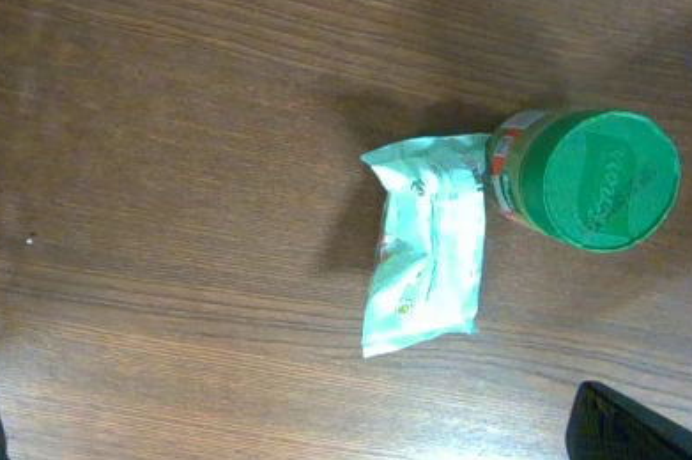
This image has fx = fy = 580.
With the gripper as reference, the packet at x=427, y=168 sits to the right.
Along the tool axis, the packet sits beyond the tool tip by 20.7 cm.
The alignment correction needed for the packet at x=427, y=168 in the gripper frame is 7.1 cm to the right and 3.7 cm down.
